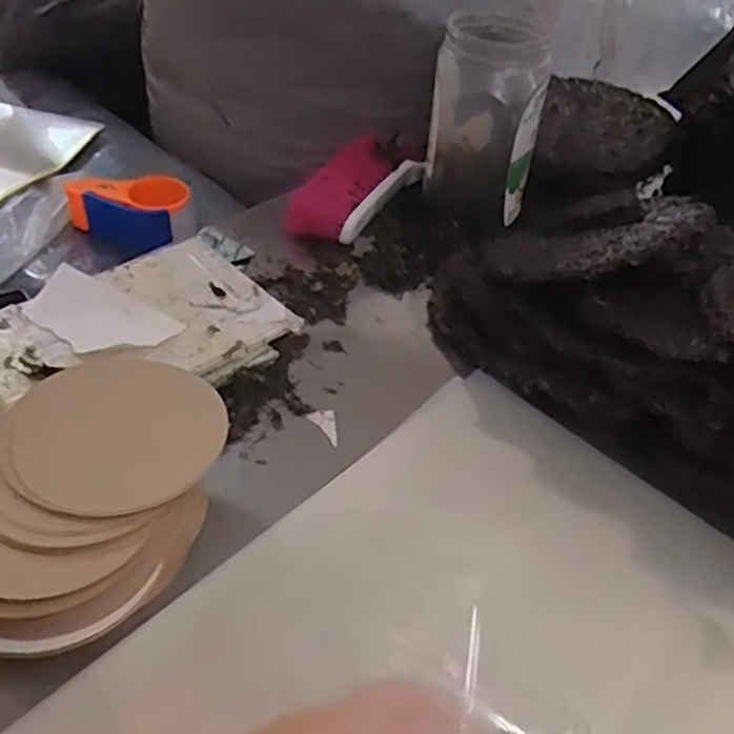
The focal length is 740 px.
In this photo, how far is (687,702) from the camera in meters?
0.457

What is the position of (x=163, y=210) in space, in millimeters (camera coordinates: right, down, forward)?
(-255, -196, 924)

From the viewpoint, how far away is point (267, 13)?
3.038 feet

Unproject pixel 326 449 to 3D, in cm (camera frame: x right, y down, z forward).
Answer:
(-3.3, 6.7, 60.2)

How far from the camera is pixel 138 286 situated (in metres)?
0.708

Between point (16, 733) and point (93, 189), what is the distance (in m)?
0.679

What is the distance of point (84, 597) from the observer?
43.8cm

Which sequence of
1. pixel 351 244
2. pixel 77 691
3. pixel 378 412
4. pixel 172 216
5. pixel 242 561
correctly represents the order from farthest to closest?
1. pixel 172 216
2. pixel 351 244
3. pixel 378 412
4. pixel 242 561
5. pixel 77 691

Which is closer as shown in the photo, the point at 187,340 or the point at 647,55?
the point at 187,340

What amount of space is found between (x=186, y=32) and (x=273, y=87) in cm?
14.2

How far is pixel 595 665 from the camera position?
46.3 cm

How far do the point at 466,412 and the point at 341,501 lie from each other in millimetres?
156

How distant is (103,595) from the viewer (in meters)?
0.444

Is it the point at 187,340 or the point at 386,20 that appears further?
the point at 386,20

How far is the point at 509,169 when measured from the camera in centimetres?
81.3

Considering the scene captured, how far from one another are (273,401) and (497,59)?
1.406ft

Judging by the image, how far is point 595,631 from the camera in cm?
48.4

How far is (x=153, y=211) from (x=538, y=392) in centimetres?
54.1

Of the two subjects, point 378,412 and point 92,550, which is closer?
point 92,550

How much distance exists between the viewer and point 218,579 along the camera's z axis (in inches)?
19.35

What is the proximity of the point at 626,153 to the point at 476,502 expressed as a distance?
0.539 meters

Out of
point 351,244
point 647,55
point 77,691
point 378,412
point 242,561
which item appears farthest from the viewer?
point 647,55

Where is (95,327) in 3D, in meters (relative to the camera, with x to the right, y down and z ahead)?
(-0.241, -0.035, 0.655)
